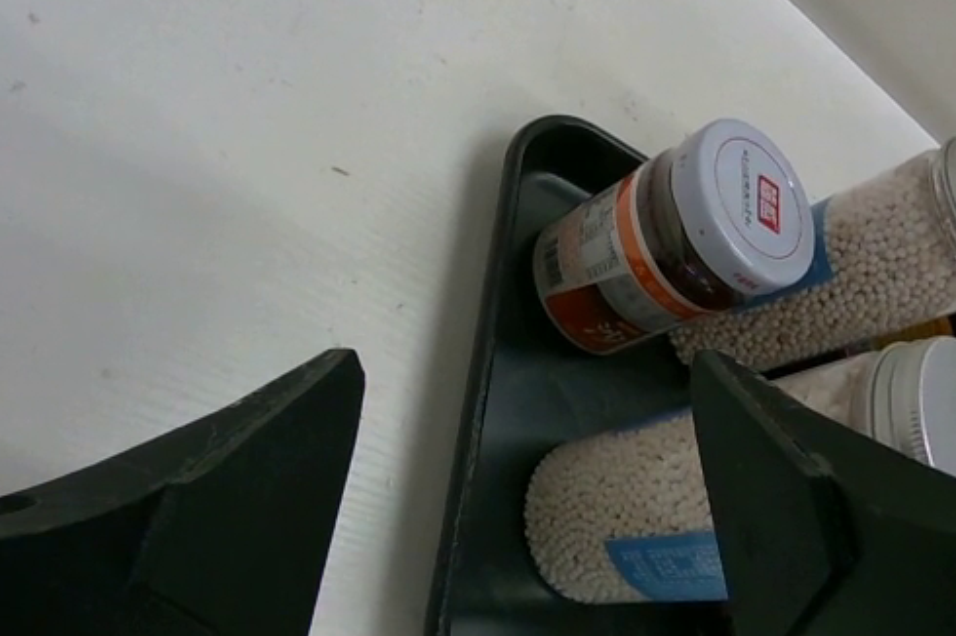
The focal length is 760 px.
Query: To grasp the white-lidded jar at [703, 231], what opening width is needed in millimeters? Reply in plain English.
Result: Approximately 56 millimeters.
Query: Please tell me how long the white-lidded jar at [703, 231] is. In millimeters, please. Reply in plain English.
Result: 104 millimeters end to end.
Query: How far does the white-lidded jar at [703, 231] lie from the point of view of this shot in millimeters? Reply in plain English.
Result: Close to 240 millimeters.
